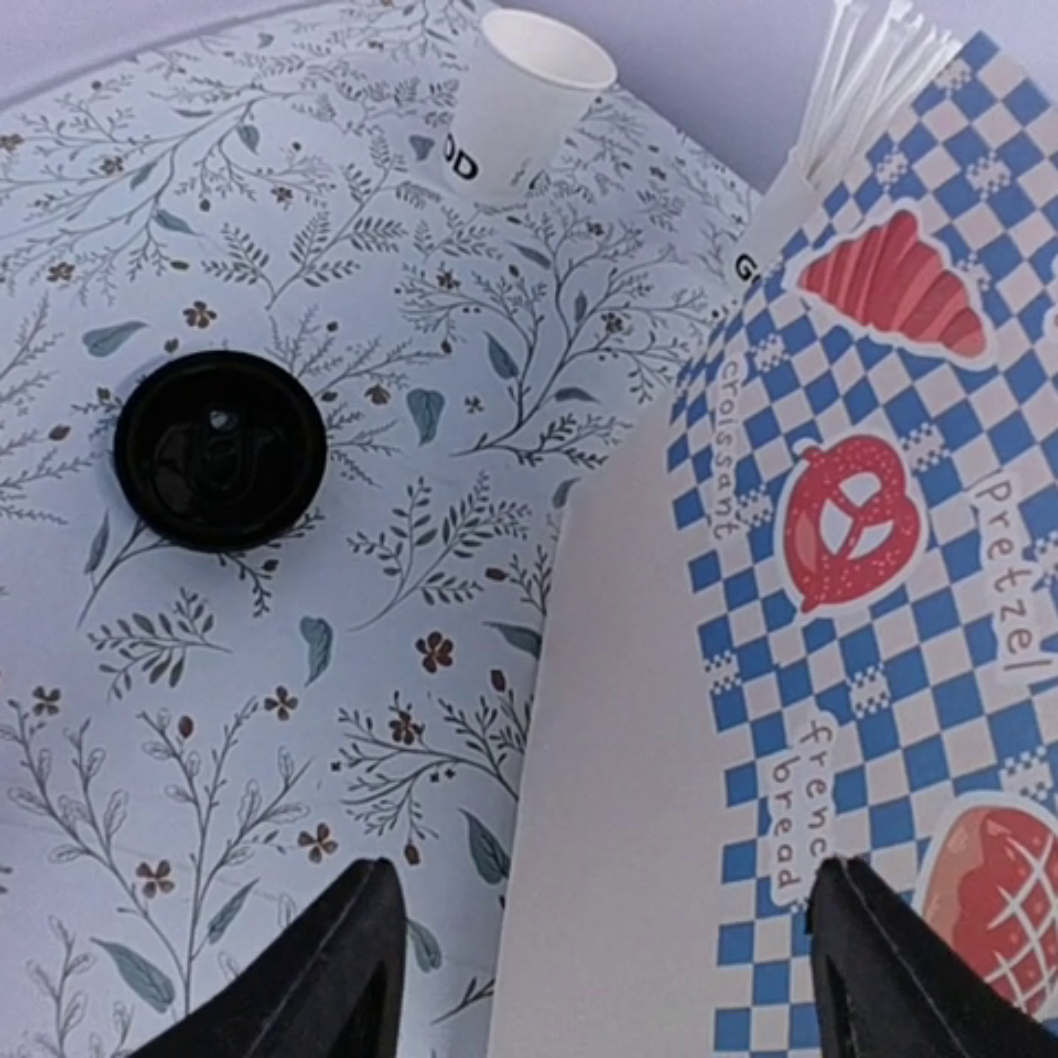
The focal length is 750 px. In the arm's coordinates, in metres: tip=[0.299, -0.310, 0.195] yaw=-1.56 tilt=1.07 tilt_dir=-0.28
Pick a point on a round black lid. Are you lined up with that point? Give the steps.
Round black lid: at (221, 450)
Spot straight below the gripper: (364, 909)
Offset right in the image ≈ -0.089 m
Offset up in the image ≈ 0.172 m
Image right, in the arm's axes = (cos(yaw), sin(yaw)) = (cos(-1.56), sin(-1.56)) = (0.011, -1.000)
Image up, in the arm's axes = (-sin(yaw), cos(yaw)) = (1.000, 0.011)
Move = offset right · image right + offset up · image up = -0.089 · (0.011, -1.000) + 0.172 · (1.000, 0.011) = (0.171, 0.091) m
New position = tip + move = (0.299, -0.310) + (0.171, 0.091) = (0.470, -0.219) m
Length of the move = √(0.171² + 0.091²) = 0.194 m
Lined up (within 0.02 m)? 0.194 ≥ 0.02, so no
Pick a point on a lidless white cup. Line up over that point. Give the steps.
Lidless white cup: at (508, 89)
Spot straight below the gripper: (364, 909)
Offset right in the image ≈ -0.012 m (as if seen from straight overhead; perspective puts the point's pixel right of the landing spot)
Offset up in the image ≈ 0.397 m
Image right, in the arm's axes = (cos(yaw), sin(yaw)) = (cos(-1.56), sin(-1.56)) = (0.011, -1.000)
Image up, in the arm's axes = (-sin(yaw), cos(yaw)) = (1.000, 0.011)
Move = offset right · image right + offset up · image up = -0.012 · (0.011, -1.000) + 0.397 · (1.000, 0.011) = (0.397, 0.016) m
New position = tip + move = (0.299, -0.310) + (0.397, 0.016) = (0.696, -0.294) m
Length of the move = √(0.397² + 0.016²) = 0.397 m
Lined up before moving (within 0.02 m)? 0.397 ≥ 0.02, so no
